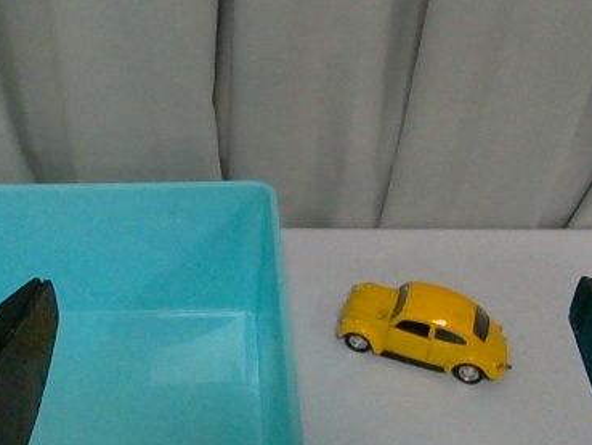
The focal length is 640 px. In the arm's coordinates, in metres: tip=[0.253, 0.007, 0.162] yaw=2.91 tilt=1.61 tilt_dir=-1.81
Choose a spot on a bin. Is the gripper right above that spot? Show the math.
Bin: at (271, 235)
Where the gripper would land: below the picture
Offset right in the picture ~ 0.010 m
Offset up in the picture ~ 0.216 m
Picture right, in the arm's axes = (cos(yaw), sin(yaw)) = (cos(2.91), sin(2.91)) = (-0.973, 0.230)
Picture up, in the arm's axes = (-sin(yaw), cos(yaw)) = (-0.230, -0.973)
Move = offset right * picture right + offset up * picture up = 0.010 * (-0.973, 0.230) + 0.216 * (-0.230, -0.973) = (-0.059, -0.208) m
New position = tip + move = (0.253, 0.007) + (-0.059, -0.208) = (0.194, -0.201) m
Length of the move = sqrt((-0.059)**2 + (-0.208)**2) = 0.216 m
Lined up (within 0.02 m)? 0.216 >= 0.02, so no
